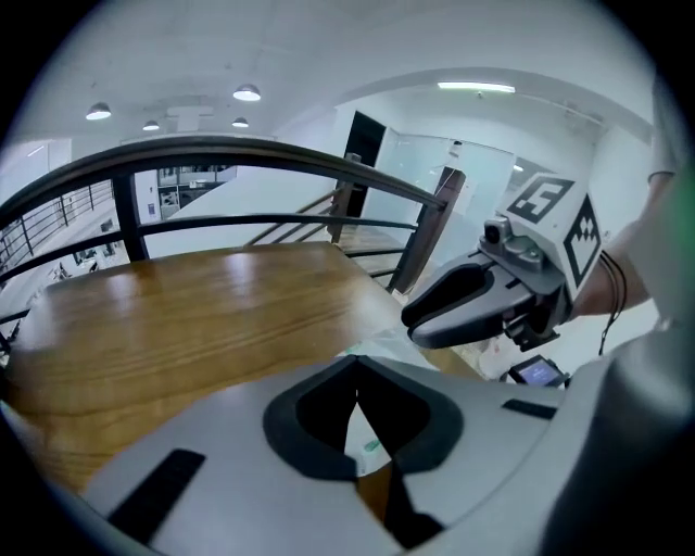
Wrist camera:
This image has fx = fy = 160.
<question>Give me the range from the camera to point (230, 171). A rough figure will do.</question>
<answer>458 cm</answer>
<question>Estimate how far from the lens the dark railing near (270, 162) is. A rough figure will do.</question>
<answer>39 cm</answer>
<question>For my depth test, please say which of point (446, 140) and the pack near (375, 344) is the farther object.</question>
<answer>Point (446, 140)</answer>
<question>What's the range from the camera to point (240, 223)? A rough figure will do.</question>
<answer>46 cm</answer>
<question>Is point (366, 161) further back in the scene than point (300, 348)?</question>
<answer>Yes</answer>
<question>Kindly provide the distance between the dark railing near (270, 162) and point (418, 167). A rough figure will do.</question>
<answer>370 cm</answer>
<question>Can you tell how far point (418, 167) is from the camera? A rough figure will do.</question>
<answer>297 cm</answer>
